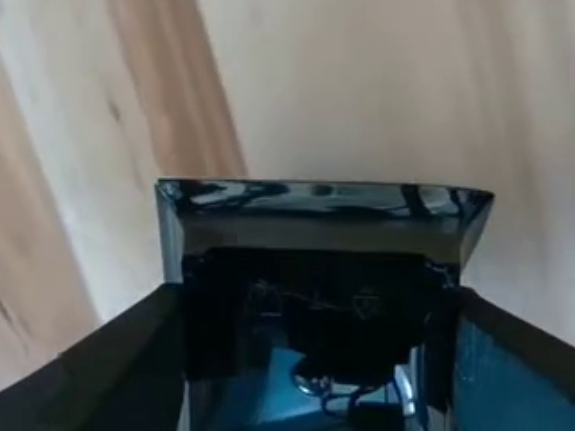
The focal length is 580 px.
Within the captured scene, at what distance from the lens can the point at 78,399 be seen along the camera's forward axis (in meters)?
0.062

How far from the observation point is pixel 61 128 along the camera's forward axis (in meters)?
0.114

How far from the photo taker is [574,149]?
4.36 inches

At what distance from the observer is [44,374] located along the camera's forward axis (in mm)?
67

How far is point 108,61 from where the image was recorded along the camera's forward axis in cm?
11.0

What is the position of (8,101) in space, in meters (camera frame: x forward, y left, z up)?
(0.113, 0.055, 0.023)

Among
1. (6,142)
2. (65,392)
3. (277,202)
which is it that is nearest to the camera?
(65,392)

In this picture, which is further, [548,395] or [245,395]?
[245,395]

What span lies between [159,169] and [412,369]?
0.061 m

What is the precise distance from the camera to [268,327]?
0.315 ft

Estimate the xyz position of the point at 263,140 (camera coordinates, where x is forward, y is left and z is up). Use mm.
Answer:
(113, 5, 14)

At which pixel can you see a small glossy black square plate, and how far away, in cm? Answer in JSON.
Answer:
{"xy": [311, 212], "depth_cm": 9.2}

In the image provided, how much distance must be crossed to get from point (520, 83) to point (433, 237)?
0.038 meters

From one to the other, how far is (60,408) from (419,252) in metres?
0.057

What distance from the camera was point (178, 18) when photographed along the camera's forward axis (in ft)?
0.352

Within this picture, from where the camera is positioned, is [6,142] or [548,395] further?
[6,142]

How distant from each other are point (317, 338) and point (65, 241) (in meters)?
0.059

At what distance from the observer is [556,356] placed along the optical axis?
0.256 feet
